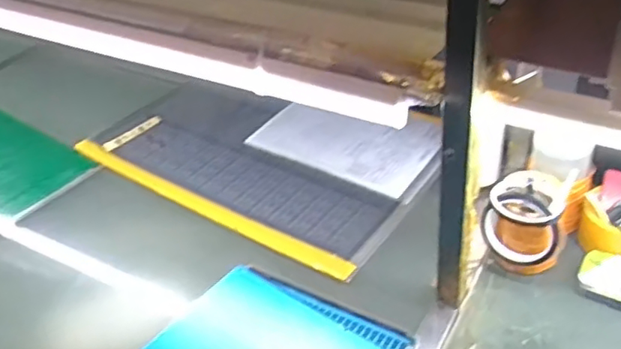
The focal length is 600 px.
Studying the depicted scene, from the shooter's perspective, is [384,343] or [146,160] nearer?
[384,343]

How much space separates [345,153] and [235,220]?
232mm

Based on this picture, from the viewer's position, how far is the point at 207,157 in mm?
1025

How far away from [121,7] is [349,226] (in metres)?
0.412

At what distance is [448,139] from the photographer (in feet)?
1.879

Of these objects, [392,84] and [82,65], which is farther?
[82,65]

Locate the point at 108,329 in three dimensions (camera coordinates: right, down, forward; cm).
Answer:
(-28.7, 22.2, 89.2)

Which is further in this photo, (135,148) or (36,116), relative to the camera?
(36,116)

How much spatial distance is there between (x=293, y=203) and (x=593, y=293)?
440 millimetres

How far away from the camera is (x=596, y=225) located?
2.463 feet

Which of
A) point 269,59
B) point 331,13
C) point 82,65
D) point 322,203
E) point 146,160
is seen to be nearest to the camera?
point 269,59

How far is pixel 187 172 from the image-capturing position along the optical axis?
99.4 cm

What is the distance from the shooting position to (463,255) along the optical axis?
2.234 feet

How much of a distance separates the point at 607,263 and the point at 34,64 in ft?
3.808

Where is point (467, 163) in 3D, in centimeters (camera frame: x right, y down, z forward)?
(15.7, -1.1, 58.7)

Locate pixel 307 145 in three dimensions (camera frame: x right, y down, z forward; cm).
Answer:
(-0.5, -4.9, 103.5)

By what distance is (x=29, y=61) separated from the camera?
1307 mm

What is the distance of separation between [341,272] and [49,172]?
0.558 metres

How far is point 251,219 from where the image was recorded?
2.934 feet

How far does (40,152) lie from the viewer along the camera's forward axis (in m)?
1.089

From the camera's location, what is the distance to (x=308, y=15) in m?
0.756

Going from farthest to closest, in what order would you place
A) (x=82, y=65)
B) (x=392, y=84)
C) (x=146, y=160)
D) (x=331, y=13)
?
(x=82, y=65), (x=146, y=160), (x=331, y=13), (x=392, y=84)

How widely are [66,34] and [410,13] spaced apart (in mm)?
456
